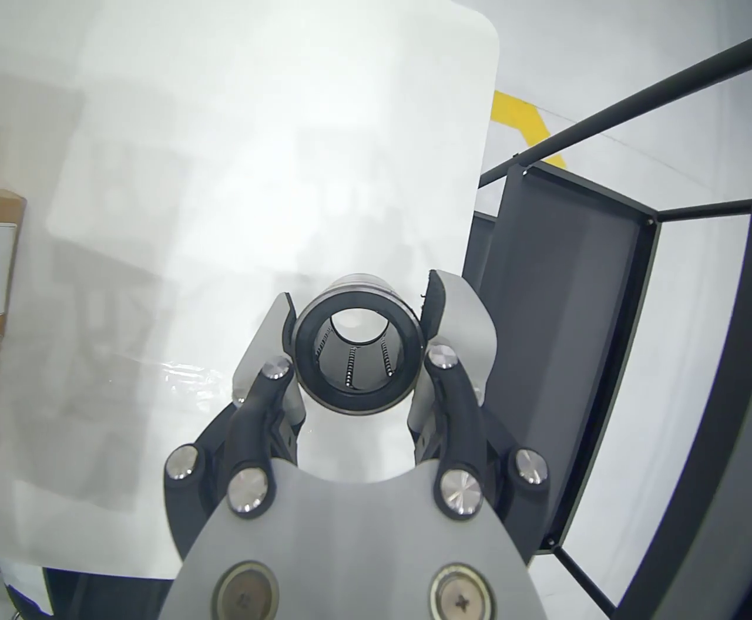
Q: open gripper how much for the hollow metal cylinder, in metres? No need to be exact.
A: 0.05
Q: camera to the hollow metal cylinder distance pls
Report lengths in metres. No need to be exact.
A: 0.14
